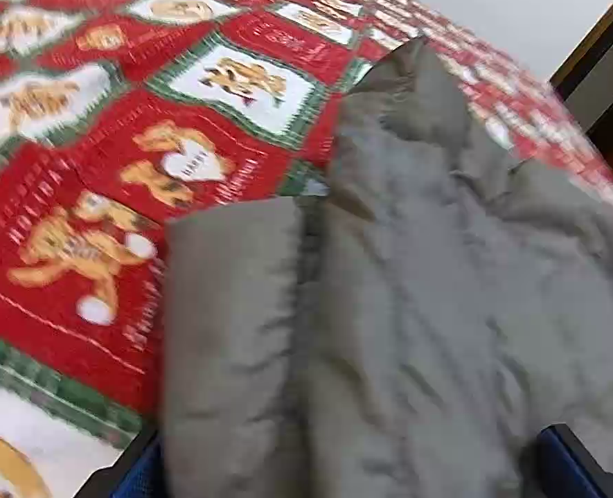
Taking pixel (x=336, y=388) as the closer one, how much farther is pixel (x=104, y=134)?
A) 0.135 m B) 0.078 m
B) 0.078 m
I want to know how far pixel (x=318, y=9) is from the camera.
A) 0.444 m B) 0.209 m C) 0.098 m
A) 0.444 m
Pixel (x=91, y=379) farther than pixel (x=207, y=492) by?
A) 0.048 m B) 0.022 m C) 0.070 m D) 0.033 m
B) 0.022 m
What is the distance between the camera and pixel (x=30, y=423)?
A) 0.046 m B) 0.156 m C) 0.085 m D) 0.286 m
C) 0.085 m
